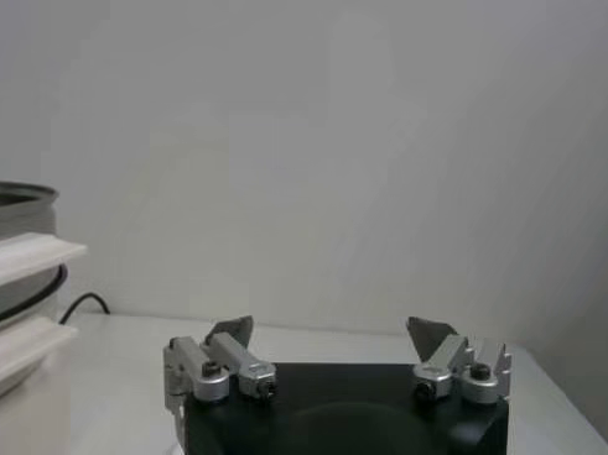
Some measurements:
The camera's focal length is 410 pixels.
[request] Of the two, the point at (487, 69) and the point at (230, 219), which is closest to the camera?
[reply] the point at (487, 69)
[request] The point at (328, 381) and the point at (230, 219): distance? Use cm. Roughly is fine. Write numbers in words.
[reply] forty-five centimetres
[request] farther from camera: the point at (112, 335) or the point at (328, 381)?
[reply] the point at (112, 335)
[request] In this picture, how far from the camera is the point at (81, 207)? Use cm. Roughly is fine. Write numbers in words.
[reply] sixty-one centimetres
